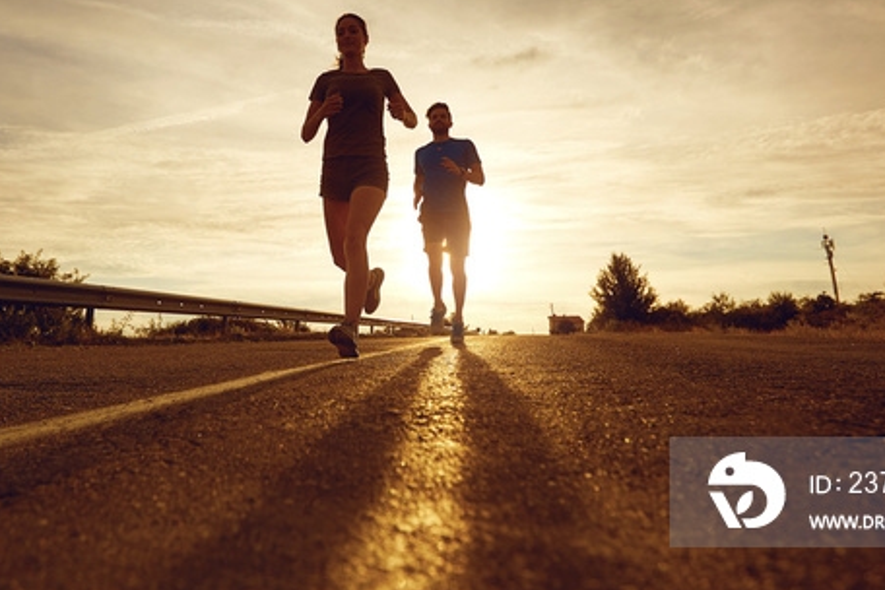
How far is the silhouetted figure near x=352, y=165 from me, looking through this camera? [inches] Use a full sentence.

The silhouetted figure near x=352, y=165 appears at a camera distance of 157 inches.

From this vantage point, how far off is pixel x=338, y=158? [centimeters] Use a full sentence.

Along the camera's viewing axis, pixel x=338, y=158 is 402 centimeters out.

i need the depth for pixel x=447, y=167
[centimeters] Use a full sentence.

From the viewpoint of this photo, pixel x=447, y=167 is 555 centimeters away.

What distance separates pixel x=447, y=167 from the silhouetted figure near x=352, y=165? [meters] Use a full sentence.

Going straight from pixel x=447, y=167 to the silhouetted figure near x=352, y=165 covers 1.67 meters.

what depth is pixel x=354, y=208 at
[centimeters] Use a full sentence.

From the viewpoint of this photo, pixel x=354, y=208 is 395 centimeters away.

